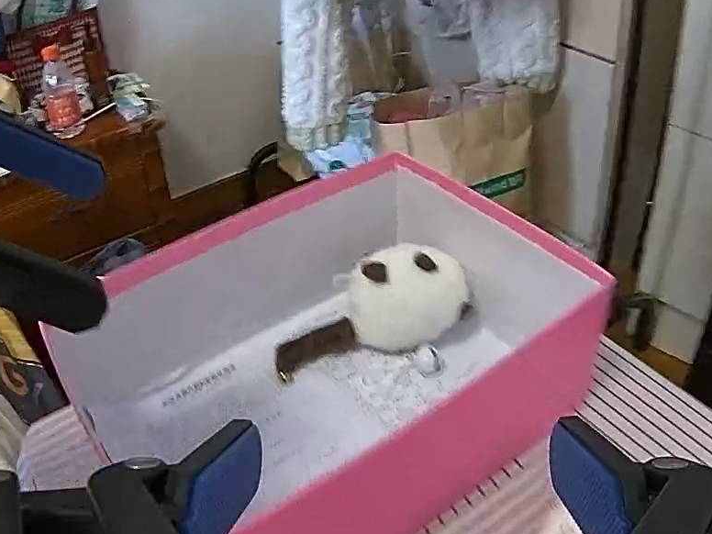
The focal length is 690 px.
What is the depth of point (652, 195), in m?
1.252
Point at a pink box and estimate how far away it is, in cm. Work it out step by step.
Location: (195, 320)
Edge pixels: (241, 212), (460, 498)
Size in pixels = √((460 - 241)² + (498 - 212)²) = 360 px
Physical size ≈ 23.1 cm
Depth = focal length × physical size / size in pixels = 690 × 23.1 / 360 = 44.3 cm
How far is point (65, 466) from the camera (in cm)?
41.4
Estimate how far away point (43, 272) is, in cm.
16.8
